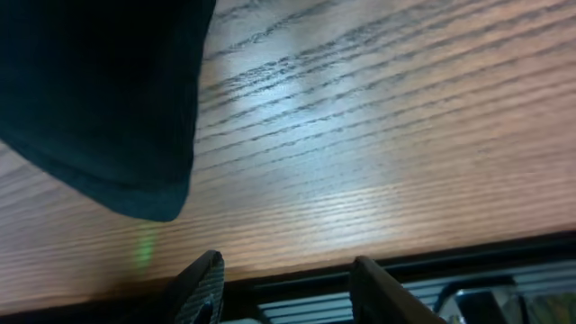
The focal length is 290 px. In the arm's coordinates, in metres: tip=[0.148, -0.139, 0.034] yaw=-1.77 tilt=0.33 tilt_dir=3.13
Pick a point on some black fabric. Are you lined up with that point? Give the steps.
Black fabric: pixel (101, 58)
Going straight down, the gripper lands at: (281, 164)
Offset right in the picture ≈ -0.052 m
Offset up in the picture ≈ 0.053 m
Picture right, in the arm's axes = (cos(yaw), sin(yaw)) = (cos(-1.77), sin(-1.77)) = (-0.198, -0.980)
Picture up, in the arm's axes = (-sin(yaw), cos(yaw)) = (0.980, -0.198)
Move = offset right * picture right + offset up * picture up = -0.052 * (-0.198, -0.980) + 0.053 * (0.980, -0.198) = (0.062, 0.040) m
New position = tip + move = (0.148, -0.139) + (0.062, 0.040) = (0.210, -0.099) m
Length of the move = sqrt(0.062^2 + 0.040^2) = 0.074 m
Lined up (within 0.02 m)? 0.074 >= 0.02, so no
